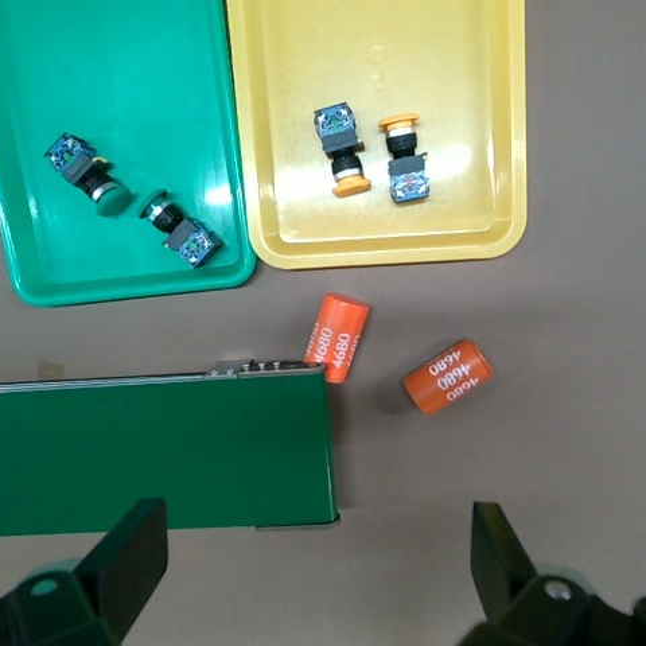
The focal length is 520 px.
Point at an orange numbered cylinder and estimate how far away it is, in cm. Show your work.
Position in the image: (460, 369)
Endpoints: (413, 400), (482, 354)
Size in pixels = √((482 − 413)² + (400 − 354)²) = 83 px
Actual size ≈ 8.2 cm
Depth = focal length × actual size / size in pixels = 520 × 8.2 / 83 = 51.4 cm
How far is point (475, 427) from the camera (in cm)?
55.5
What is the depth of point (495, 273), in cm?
52.7
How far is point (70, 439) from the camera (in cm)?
49.9
